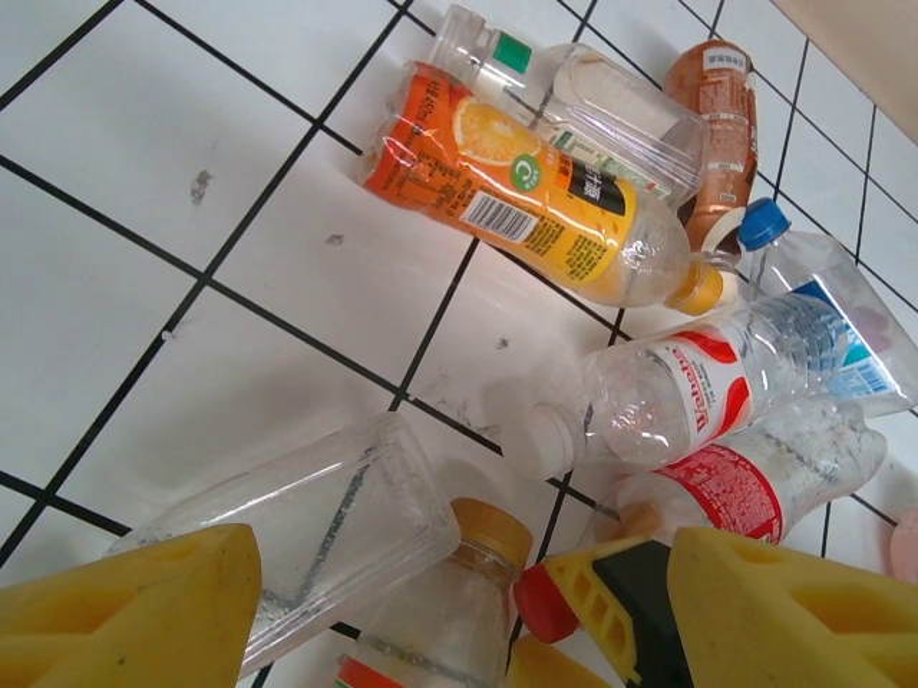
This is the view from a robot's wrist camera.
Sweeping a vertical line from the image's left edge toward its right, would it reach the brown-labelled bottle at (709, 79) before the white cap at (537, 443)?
no

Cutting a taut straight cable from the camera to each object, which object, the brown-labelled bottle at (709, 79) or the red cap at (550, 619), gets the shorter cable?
the red cap

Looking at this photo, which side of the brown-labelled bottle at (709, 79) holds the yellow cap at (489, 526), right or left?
left

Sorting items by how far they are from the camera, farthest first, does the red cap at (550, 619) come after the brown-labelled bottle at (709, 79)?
yes

